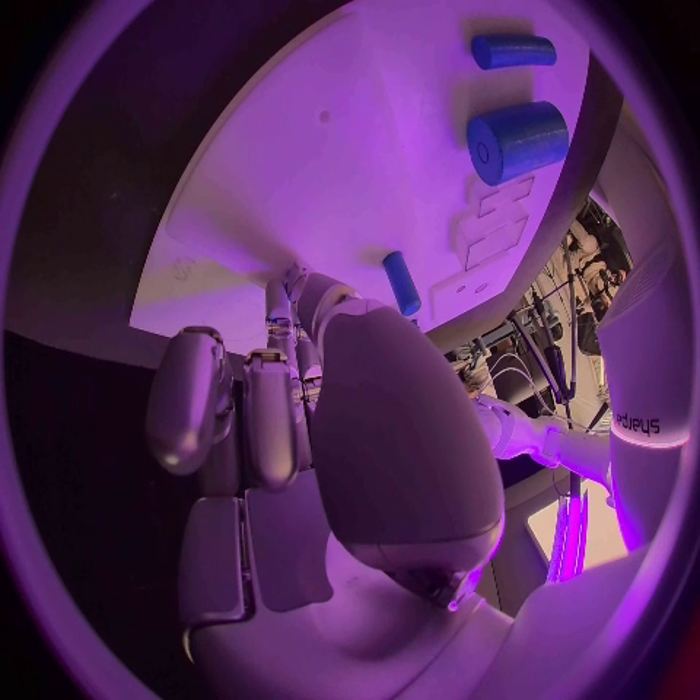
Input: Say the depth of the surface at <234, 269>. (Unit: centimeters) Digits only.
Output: 11.0
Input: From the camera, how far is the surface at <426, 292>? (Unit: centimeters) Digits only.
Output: 22.2
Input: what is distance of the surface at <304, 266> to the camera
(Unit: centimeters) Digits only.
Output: 12.8
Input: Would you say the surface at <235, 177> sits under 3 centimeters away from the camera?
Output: Nope.
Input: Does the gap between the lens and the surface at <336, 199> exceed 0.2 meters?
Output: Nope.
